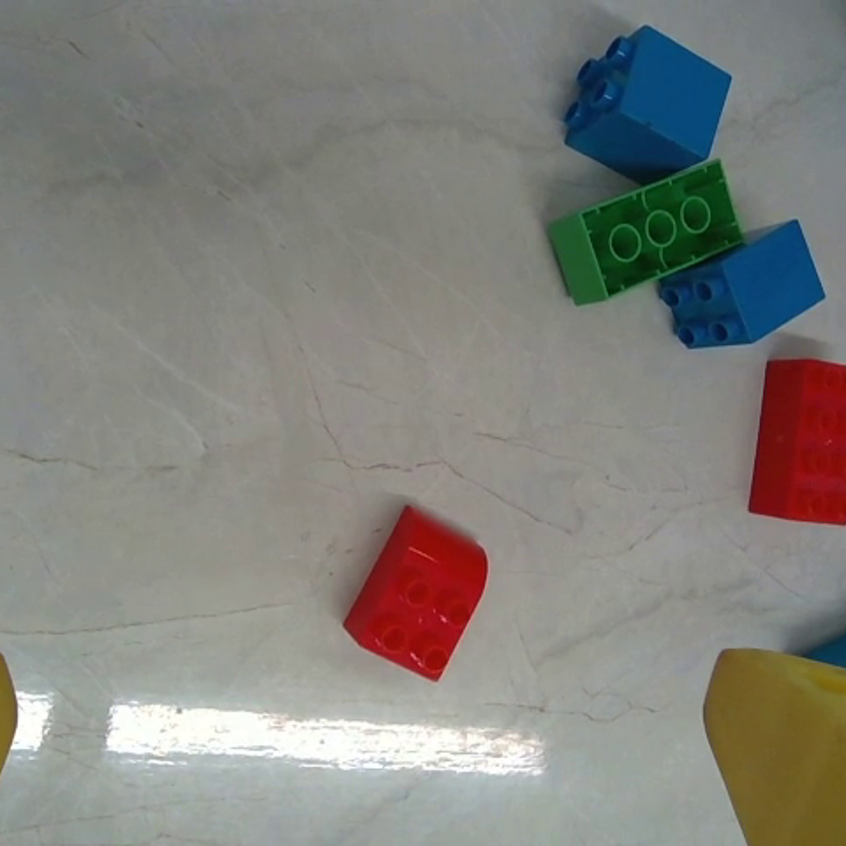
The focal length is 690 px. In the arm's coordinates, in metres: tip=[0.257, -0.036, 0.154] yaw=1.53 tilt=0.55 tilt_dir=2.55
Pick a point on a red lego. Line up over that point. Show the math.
Red lego: pixel (409, 615)
Spot straight below the gripper: (227, 538)
Error right in the image ≈ 0.055 m
Error up in the image ≈ -0.025 m
Image right, in the arm's axes = (cos(yaw), sin(yaw)) = (cos(1.53), sin(1.53)) = (0.041, 0.999)
Image up, in the arm's axes = (-sin(yaw), cos(yaw)) = (-0.999, 0.041)
Move = error right × image right + error up × image up = 0.055 × (0.041, 0.999) + (-0.025) × (-0.999, 0.041) = (0.027, 0.054) m
Target = tip + move = (0.257, -0.036) + (0.027, 0.054) = (0.284, 0.018) m
Length of the move = √(0.027² + 0.054²) = 0.060 m
Lined up before the move (within 0.02 m)? 0.060 ≥ 0.02, so no
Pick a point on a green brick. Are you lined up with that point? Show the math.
Green brick: pixel (665, 228)
Spot straight below the gripper: (227, 538)
Error right in the image ≈ 0.152 m
Error up in the image ≈ 0.105 m
Image right, in the arm's axes = (cos(yaw), sin(yaw)) = (cos(1.53), sin(1.53)) = (0.041, 0.999)
Image up, in the arm's axes = (-sin(yaw), cos(yaw)) = (-0.999, 0.041)
Move = error right × image right + error up × image up = 0.152 × (0.041, 0.999) + 0.105 × (-0.999, 0.041) = (-0.099, 0.156) m
Target = tip + move = (0.257, -0.036) + (-0.099, 0.156) = (0.158, 0.120) m
Length of the move = √((-0.099)² + 0.156²) = 0.185 m
Lined up (within 0.02 m)? 0.185 ≥ 0.02, so no
